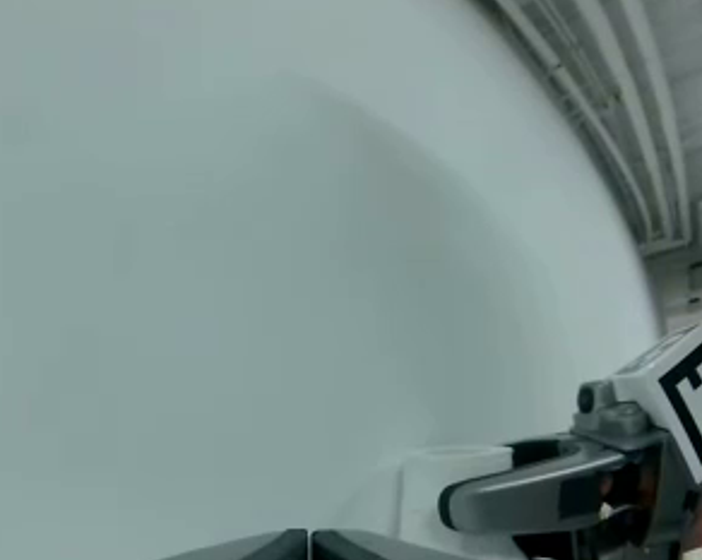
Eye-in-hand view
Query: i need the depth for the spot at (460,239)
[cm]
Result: 37.5 centimeters
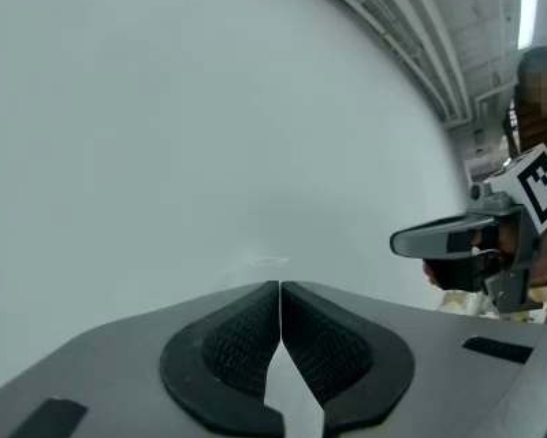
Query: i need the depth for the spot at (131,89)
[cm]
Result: 23.4 centimeters
